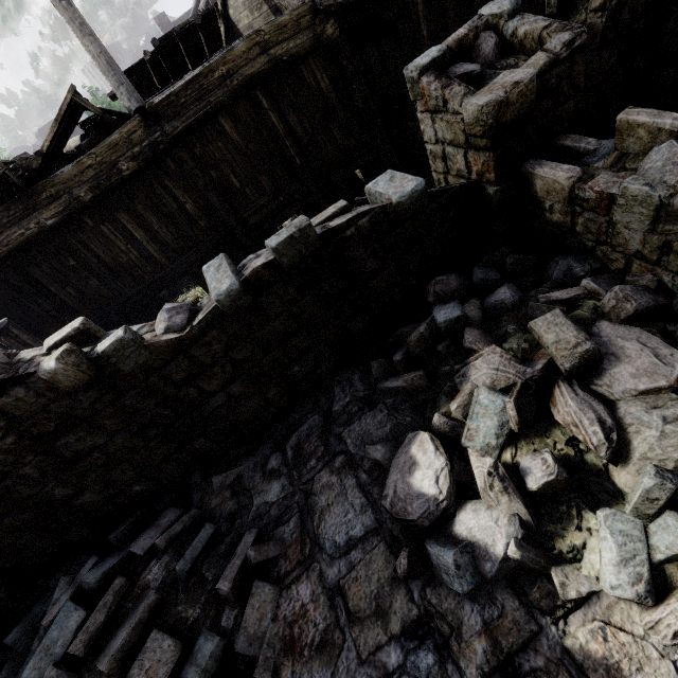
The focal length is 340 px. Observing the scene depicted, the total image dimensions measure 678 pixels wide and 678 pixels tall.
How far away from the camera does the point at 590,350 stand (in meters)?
3.08

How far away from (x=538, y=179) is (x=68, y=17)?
39.6 ft

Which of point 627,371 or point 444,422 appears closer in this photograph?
point 627,371

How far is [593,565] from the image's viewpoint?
2.78 metres

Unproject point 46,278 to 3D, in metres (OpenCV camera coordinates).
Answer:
(-7.07, -1.47, 8.18)

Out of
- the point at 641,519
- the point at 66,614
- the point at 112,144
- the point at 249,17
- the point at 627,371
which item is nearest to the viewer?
the point at 641,519

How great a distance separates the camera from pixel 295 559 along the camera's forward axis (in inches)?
155

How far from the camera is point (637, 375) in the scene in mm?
2920

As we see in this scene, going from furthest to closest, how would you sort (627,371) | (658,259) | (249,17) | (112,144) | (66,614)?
(249,17) → (112,144) → (66,614) → (658,259) → (627,371)

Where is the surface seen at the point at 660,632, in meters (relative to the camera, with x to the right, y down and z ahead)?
(2.32, 2.12, 2.44)

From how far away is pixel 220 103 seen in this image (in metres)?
7.91

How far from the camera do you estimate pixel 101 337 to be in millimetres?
4121

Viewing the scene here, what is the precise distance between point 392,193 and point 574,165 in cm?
209

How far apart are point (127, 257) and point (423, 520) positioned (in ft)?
29.9

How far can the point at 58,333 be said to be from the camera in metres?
4.00

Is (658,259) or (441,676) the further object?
(658,259)

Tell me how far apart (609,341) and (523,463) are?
1.42 metres

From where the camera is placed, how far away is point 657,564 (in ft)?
8.53

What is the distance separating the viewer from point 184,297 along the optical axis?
1345 centimetres

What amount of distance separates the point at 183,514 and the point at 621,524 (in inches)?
199

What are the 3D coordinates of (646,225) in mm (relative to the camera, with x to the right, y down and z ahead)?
(2950, -1092, 3250)

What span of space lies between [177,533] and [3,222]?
7827 millimetres

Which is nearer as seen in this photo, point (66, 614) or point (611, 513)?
point (611, 513)
